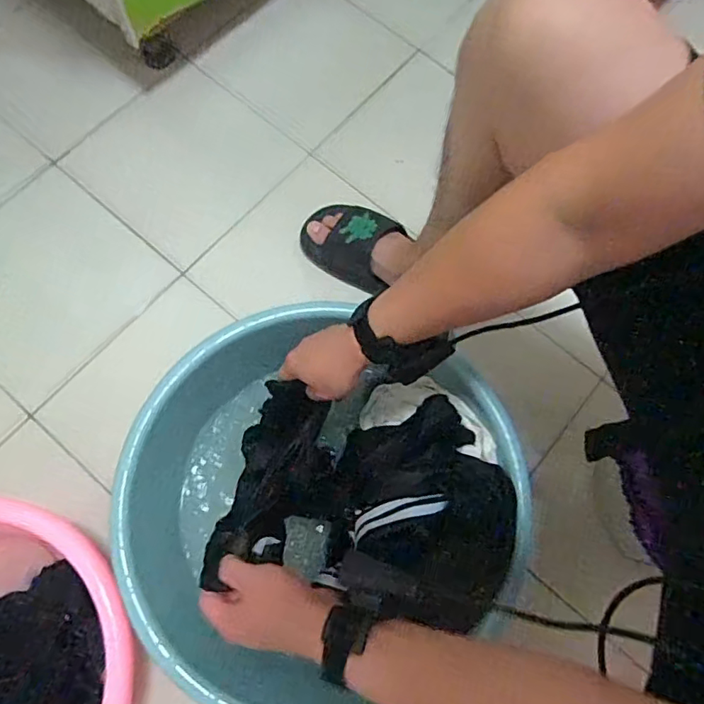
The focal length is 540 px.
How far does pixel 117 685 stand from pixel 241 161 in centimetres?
74.7

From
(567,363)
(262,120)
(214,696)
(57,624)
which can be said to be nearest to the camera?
(214,696)

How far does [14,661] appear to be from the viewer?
2.054 ft

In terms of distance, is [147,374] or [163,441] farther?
[147,374]

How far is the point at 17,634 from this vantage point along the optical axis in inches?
24.96

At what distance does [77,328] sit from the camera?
0.81 m

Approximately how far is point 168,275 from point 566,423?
64.7 centimetres

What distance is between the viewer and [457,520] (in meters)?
0.59

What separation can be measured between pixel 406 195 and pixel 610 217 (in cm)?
58.7

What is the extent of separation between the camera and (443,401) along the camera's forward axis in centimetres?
64.6

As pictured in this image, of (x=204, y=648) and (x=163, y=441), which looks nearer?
(x=204, y=648)

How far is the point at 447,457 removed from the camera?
621 millimetres

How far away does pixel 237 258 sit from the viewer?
87.3cm

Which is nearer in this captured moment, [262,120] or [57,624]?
[57,624]

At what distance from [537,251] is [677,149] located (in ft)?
0.34

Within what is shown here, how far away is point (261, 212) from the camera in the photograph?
0.89m

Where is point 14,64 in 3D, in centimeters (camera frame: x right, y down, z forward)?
(-62.0, -52.8, 99.6)

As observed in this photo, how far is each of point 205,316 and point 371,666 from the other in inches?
23.17

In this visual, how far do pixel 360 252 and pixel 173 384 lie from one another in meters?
0.33

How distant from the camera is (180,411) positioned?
0.74 m

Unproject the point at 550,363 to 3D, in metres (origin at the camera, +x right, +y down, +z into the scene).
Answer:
(0.297, 0.017, 0.810)

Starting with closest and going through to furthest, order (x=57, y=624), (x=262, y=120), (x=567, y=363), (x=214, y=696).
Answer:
(x=214, y=696), (x=57, y=624), (x=567, y=363), (x=262, y=120)

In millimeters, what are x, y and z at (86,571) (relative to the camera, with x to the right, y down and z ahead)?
(-292, 241, 597)
